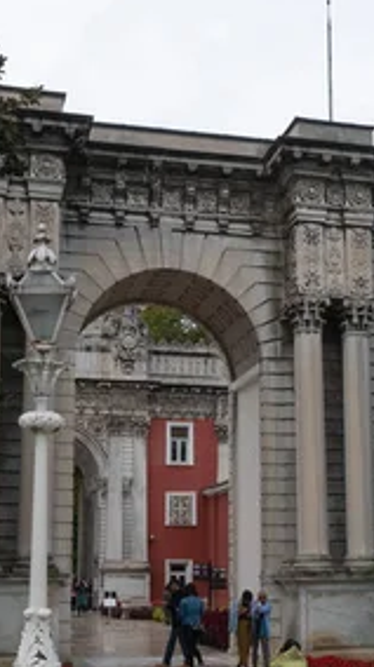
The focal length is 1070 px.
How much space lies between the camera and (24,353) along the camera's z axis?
841 inches

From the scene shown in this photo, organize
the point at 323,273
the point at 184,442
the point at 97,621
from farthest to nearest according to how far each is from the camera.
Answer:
the point at 184,442
the point at 97,621
the point at 323,273

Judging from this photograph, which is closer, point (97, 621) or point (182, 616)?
point (182, 616)

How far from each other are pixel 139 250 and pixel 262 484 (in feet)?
18.2

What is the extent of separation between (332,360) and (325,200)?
10.9 ft

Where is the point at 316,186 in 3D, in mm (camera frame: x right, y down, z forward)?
(2699, -3037, 22530)

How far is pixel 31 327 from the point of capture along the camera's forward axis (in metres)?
9.74

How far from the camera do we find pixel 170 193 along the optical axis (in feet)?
75.7

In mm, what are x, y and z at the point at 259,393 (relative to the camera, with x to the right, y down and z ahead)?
(1557, 1279, 22740)

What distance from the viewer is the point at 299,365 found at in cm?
2159

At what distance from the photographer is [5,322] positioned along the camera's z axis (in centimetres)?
2127

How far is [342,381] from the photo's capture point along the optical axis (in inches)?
878

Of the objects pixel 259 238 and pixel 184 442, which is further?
pixel 184 442

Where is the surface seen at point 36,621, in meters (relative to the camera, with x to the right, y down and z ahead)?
(-1.32, 2.52, 9.21)

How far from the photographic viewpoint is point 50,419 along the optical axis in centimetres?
982

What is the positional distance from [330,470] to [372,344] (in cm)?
287

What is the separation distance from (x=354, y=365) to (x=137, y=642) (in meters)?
9.92

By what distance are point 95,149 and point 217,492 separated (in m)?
24.1

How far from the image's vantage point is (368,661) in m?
18.4

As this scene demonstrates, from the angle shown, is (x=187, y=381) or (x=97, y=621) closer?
(x=97, y=621)

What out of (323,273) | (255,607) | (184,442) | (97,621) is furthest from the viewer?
(184,442)

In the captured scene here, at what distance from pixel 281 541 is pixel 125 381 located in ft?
82.1

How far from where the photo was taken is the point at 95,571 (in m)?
47.3
